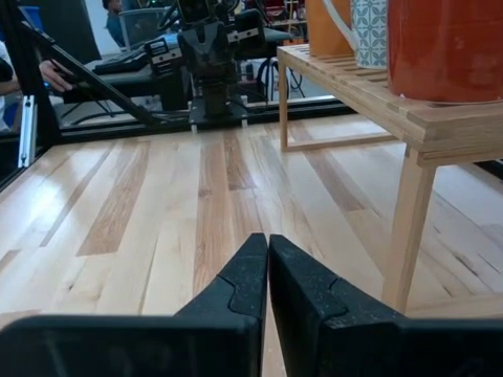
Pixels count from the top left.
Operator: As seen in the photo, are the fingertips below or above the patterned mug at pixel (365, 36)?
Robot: below
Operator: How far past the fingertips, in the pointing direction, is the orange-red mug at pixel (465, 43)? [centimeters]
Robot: ~10.7 cm
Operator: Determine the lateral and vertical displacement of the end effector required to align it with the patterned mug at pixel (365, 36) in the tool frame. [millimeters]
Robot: 105 mm to the right / 79 mm up
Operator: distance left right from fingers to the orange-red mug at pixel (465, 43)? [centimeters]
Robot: 11.5 cm to the right
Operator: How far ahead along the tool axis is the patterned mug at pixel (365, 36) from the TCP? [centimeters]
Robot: ~24.2 cm
